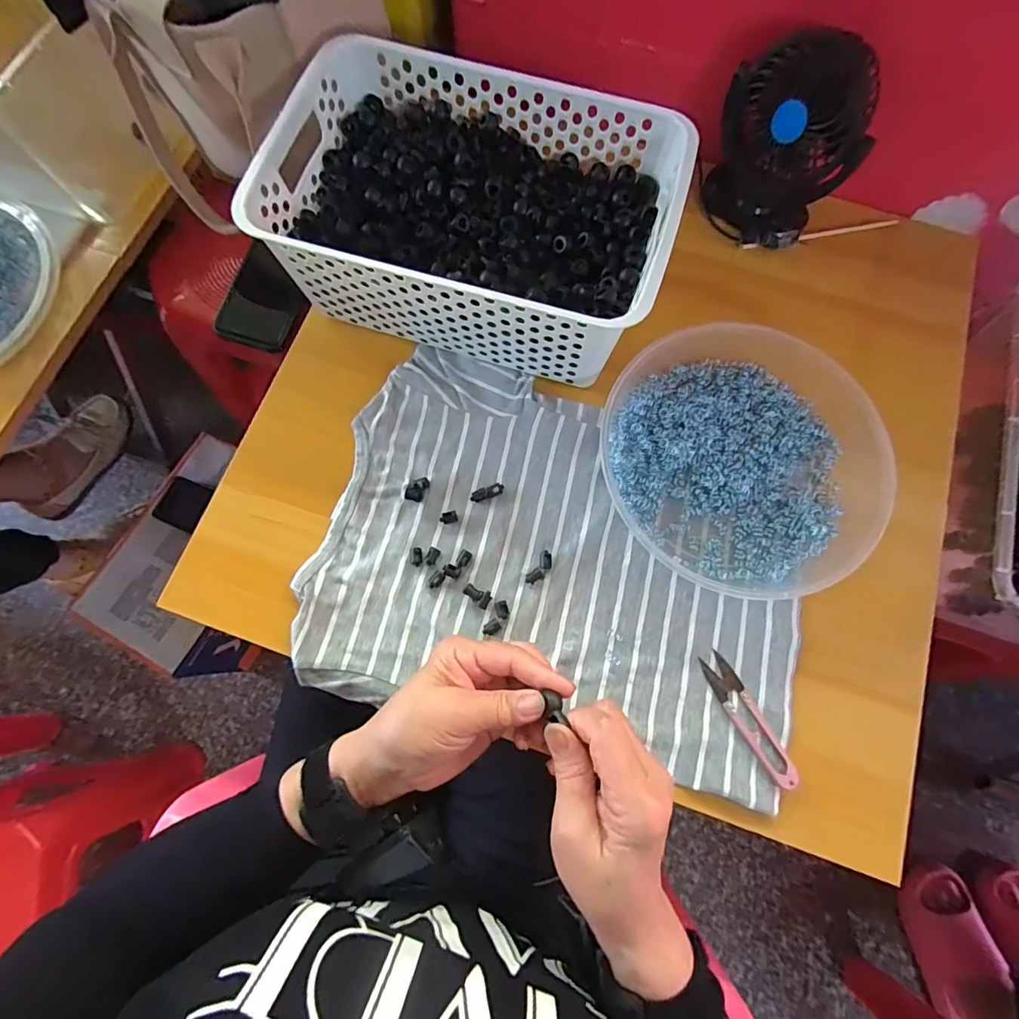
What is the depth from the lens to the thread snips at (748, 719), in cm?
36.1
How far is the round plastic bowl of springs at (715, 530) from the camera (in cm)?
39.7
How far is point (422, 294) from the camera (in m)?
0.356
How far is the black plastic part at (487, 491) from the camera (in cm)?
40.8
